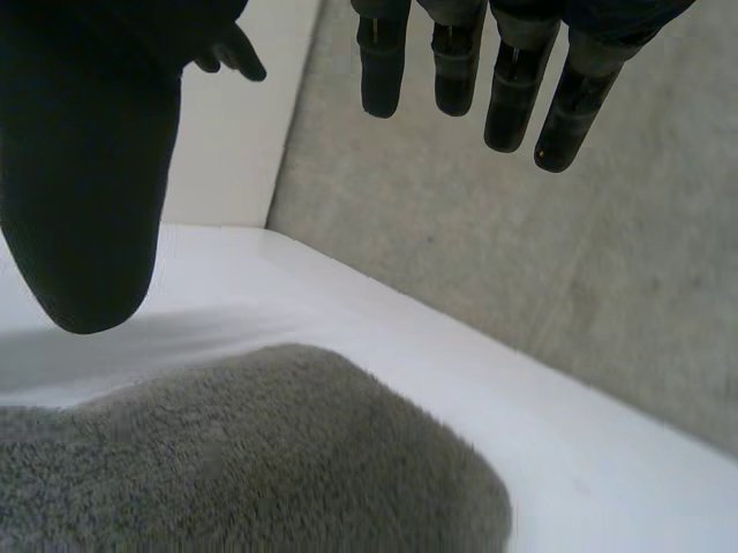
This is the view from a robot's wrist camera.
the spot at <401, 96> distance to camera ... 74.0 cm.
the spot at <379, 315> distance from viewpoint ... 61.4 cm.
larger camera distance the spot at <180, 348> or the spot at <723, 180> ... The spot at <723, 180>.
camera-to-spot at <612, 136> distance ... 56.1 cm.
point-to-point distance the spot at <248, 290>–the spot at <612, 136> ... 49.0 cm.
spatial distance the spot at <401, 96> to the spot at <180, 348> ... 54.6 cm.
